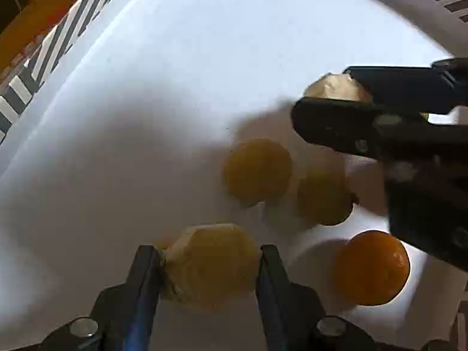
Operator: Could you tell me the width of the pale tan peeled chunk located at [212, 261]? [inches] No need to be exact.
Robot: 1 inch
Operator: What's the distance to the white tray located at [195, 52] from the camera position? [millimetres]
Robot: 178 millimetres
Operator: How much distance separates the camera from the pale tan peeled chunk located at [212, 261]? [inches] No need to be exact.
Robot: 4 inches
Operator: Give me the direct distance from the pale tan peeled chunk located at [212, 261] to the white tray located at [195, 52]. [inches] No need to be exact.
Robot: 4 inches
